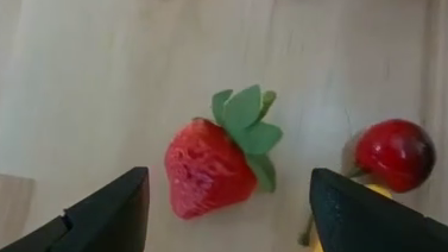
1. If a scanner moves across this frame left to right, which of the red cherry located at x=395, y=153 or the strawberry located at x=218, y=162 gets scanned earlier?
The strawberry
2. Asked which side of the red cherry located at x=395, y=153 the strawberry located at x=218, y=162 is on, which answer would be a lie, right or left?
Right
